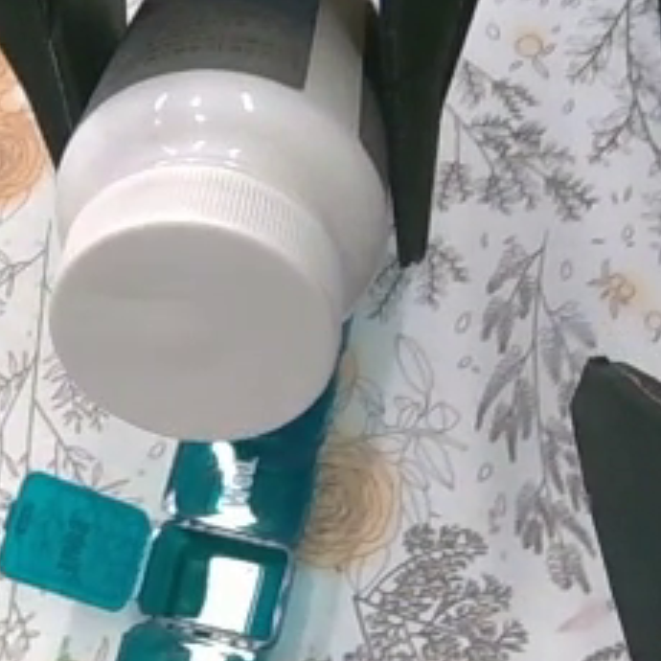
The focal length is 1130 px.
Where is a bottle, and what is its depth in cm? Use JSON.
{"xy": [219, 173], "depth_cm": 14.5}
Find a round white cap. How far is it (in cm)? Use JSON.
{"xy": [196, 317], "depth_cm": 14.8}
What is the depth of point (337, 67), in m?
0.17
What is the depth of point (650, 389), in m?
0.13
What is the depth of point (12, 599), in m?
0.33
